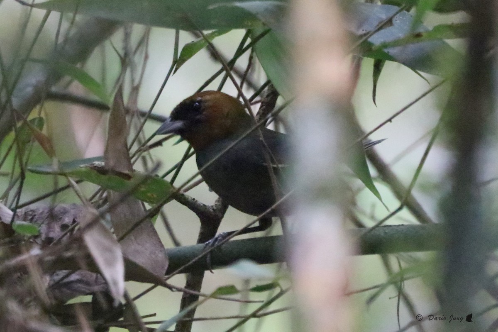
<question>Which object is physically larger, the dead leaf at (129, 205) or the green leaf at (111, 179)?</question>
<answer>The dead leaf</answer>
